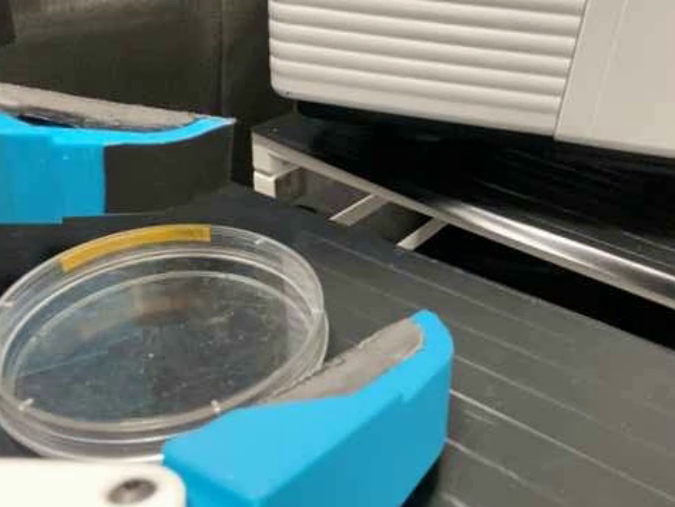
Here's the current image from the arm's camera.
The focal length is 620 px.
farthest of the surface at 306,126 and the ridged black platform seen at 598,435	the surface at 306,126
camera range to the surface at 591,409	171 millimetres
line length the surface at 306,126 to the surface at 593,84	147 millimetres
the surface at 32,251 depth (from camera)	233 millimetres
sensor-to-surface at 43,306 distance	188 millimetres
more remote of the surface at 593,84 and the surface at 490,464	the surface at 593,84
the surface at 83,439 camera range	147 millimetres
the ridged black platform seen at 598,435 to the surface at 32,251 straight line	199 millimetres
